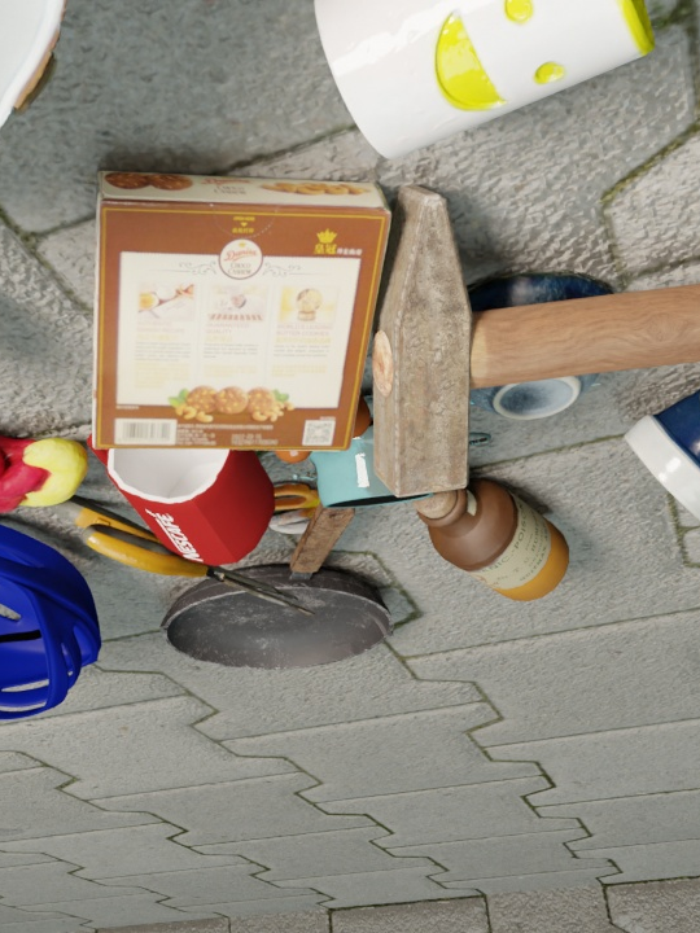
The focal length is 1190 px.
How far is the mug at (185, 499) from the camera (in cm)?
79.4
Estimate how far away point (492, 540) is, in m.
0.844
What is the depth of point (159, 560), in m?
0.876
